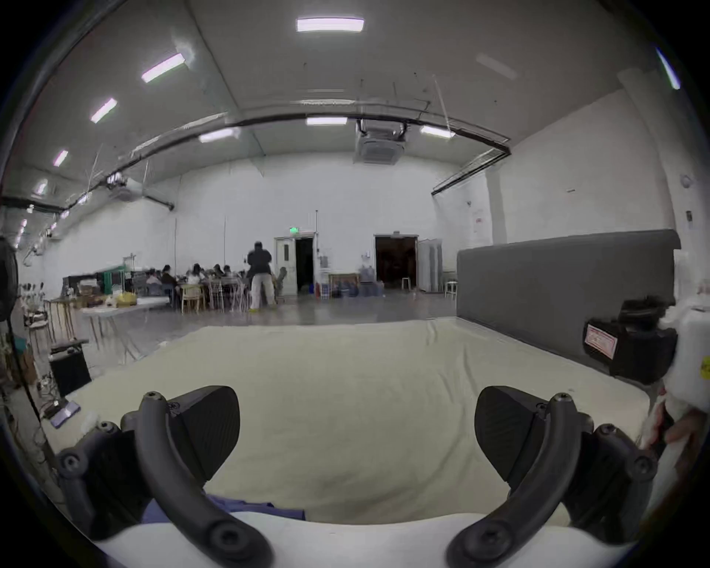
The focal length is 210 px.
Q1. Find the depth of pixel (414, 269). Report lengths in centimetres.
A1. 810.7 cm

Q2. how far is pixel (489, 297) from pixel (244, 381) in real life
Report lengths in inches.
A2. 53.1 in

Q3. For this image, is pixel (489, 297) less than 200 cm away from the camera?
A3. yes

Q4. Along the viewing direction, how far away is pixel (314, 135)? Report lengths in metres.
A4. 5.749 m

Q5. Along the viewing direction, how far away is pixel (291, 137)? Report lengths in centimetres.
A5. 568.2 cm

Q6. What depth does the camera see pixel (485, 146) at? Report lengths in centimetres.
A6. 571.6 cm

